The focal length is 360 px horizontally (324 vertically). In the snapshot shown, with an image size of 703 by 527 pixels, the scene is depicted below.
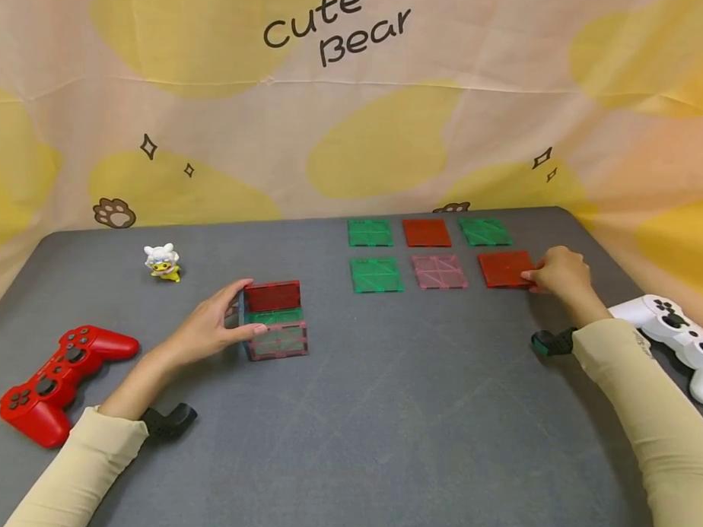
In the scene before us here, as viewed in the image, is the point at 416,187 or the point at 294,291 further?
the point at 416,187

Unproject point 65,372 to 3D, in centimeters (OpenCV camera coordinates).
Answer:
(-34.6, 14.7, 40.0)

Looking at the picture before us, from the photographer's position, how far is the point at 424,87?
1.735ft

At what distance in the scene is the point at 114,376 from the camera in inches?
17.71

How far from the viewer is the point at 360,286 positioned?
578 mm

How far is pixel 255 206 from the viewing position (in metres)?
0.66

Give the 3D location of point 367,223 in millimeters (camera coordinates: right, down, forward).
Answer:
(29, -86, 695)

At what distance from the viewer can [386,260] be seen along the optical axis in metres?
0.62

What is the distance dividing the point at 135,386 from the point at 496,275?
539 mm

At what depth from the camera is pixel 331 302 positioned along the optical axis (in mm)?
553

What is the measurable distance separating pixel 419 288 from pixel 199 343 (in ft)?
1.14

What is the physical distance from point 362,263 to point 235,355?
0.26 meters

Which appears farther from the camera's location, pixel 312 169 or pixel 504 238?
pixel 504 238

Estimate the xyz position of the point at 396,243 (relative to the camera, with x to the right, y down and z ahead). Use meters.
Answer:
(0.079, -0.040, 0.658)

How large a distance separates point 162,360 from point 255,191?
1.216 feet

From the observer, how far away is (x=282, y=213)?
68.1 centimetres

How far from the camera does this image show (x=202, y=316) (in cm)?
40.2

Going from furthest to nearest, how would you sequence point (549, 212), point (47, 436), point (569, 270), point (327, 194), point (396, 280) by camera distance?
point (549, 212), point (327, 194), point (396, 280), point (569, 270), point (47, 436)

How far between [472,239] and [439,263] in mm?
95

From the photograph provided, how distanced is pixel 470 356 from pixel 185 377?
382 millimetres

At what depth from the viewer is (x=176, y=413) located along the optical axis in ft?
1.27

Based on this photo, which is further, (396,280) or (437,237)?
(437,237)

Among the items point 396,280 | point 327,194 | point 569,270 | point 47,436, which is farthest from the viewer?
point 327,194
